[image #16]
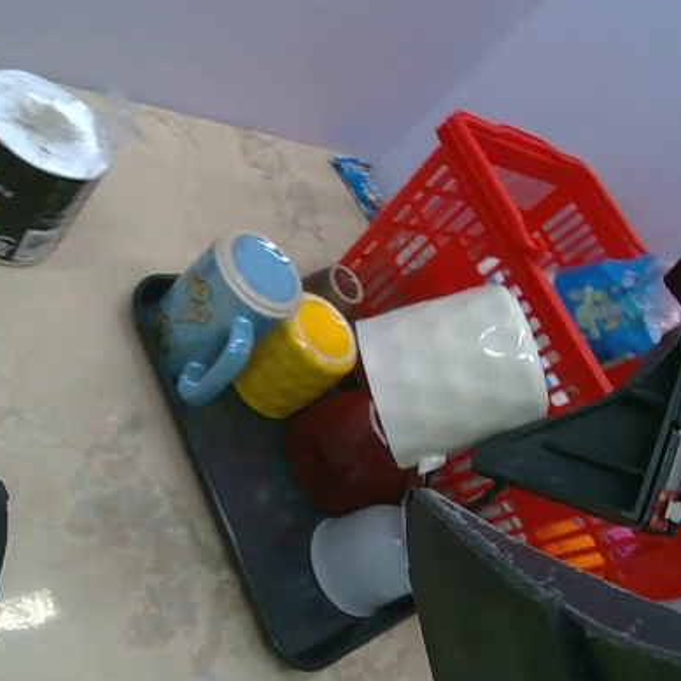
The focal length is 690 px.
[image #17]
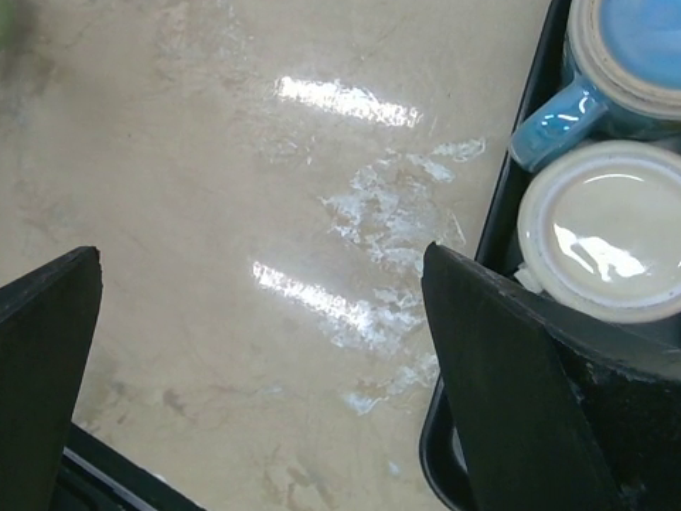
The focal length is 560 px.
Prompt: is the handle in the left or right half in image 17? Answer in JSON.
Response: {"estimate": "right"}

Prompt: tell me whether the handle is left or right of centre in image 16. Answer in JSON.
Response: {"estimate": "left"}

